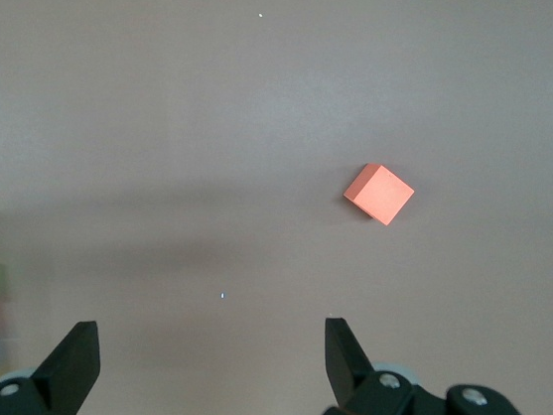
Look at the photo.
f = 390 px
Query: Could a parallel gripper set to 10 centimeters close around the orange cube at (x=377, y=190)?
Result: Yes.
